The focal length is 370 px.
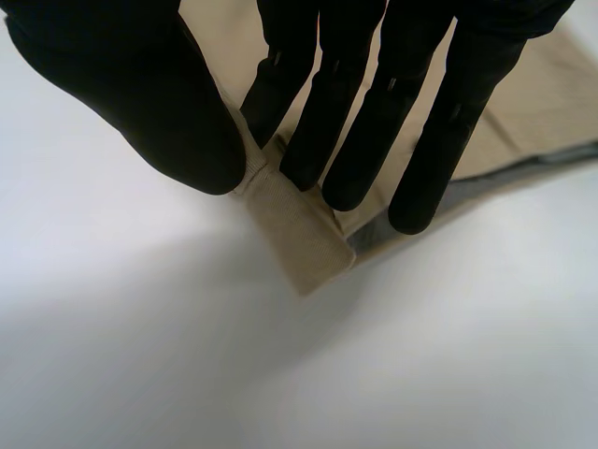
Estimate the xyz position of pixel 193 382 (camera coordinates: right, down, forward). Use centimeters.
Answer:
(-5.9, 9.3, 21.1)

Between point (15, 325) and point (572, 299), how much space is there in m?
0.364

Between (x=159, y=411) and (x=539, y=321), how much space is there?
25.4 centimetres

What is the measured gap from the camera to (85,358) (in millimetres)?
208

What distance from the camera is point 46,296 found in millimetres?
216

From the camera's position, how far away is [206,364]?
216mm

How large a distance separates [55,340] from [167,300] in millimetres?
65

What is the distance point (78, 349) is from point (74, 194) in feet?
0.322

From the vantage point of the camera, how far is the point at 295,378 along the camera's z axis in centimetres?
22.0

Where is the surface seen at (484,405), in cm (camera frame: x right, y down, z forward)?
(11.9, 11.6, 23.0)

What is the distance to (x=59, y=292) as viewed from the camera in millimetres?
218

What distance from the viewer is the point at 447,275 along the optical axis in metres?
0.257

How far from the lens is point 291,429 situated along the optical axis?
0.685ft

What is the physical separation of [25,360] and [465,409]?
0.262 m

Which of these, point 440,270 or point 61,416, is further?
point 440,270

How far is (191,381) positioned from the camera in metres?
0.211

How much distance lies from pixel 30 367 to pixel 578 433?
0.333 meters

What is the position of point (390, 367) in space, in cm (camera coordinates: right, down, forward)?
(5.9, 9.2, 23.1)

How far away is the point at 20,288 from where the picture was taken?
0.709 feet
